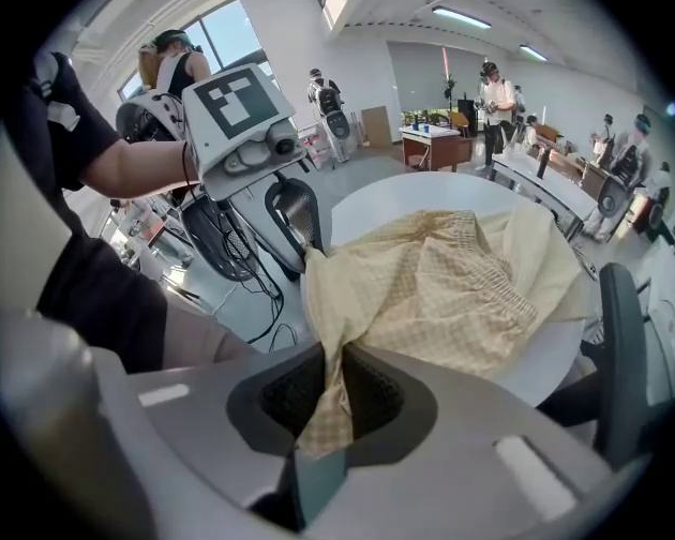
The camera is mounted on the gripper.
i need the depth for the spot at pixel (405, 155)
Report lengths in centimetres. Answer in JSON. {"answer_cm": 179.4}
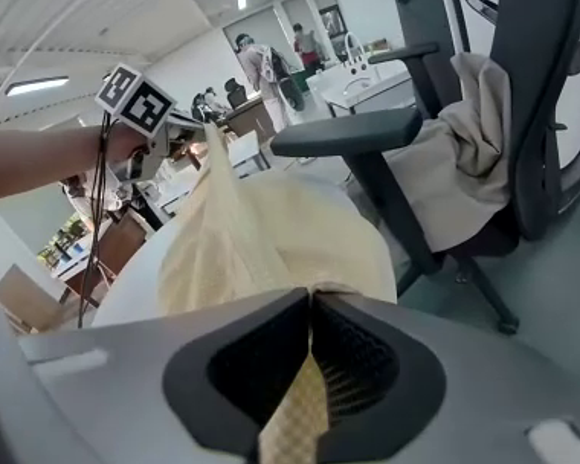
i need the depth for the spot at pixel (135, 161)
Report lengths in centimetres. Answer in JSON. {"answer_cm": 30.7}
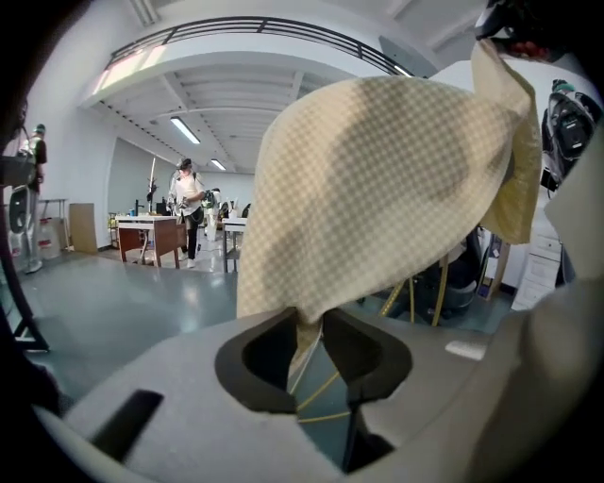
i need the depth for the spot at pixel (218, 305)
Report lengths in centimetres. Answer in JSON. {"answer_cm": 76.9}
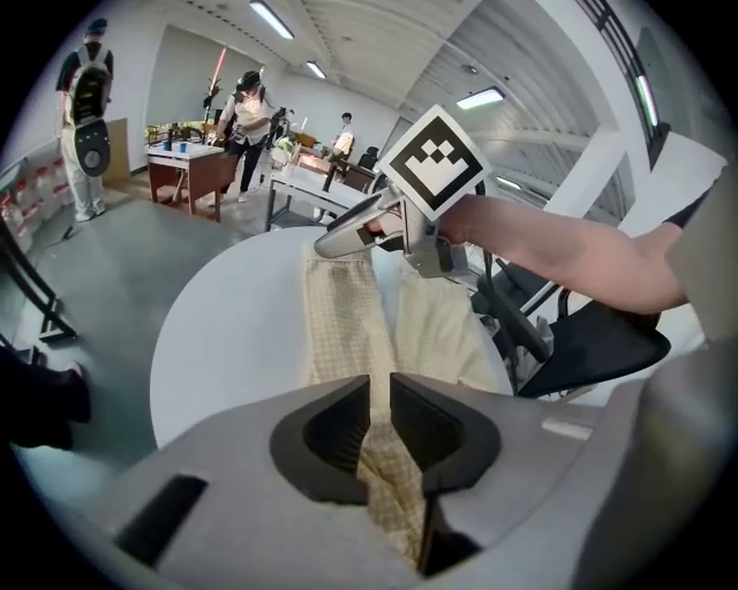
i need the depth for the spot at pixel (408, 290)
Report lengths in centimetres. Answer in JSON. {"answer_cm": 26.8}
